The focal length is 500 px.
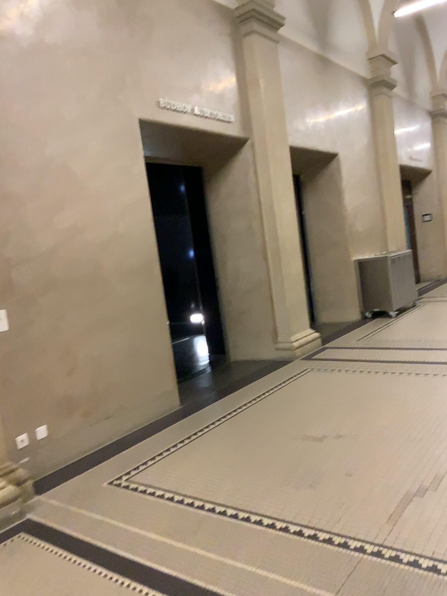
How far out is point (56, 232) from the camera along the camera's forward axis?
12.5 feet

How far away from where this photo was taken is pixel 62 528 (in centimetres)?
276

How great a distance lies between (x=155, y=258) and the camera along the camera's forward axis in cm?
486

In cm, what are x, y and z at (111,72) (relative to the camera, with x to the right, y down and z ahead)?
(-97, -192, 434)

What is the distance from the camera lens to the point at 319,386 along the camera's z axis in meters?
4.77

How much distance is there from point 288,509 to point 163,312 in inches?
96.5

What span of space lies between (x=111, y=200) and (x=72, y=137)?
1.95 feet

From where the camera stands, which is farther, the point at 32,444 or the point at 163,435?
the point at 163,435

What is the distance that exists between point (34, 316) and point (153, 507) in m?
1.62

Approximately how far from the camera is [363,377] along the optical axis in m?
4.88

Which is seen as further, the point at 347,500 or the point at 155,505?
the point at 155,505

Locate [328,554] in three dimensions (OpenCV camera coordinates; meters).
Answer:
(0.48, 1.19, 2.25)

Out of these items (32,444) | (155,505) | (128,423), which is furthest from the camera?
(128,423)

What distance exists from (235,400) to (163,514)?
6.46ft

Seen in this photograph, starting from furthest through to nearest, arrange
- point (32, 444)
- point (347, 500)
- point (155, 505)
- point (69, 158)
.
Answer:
1. point (69, 158)
2. point (32, 444)
3. point (155, 505)
4. point (347, 500)

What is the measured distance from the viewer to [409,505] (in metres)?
2.55

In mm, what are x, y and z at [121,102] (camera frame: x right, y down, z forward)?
(-903, -1684, 4422)

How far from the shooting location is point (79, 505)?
3012mm

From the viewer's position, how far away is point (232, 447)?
363cm

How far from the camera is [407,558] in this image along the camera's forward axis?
2141 mm

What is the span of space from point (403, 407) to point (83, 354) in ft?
8.47

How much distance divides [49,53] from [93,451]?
312 cm

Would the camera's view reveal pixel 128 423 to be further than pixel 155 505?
Yes
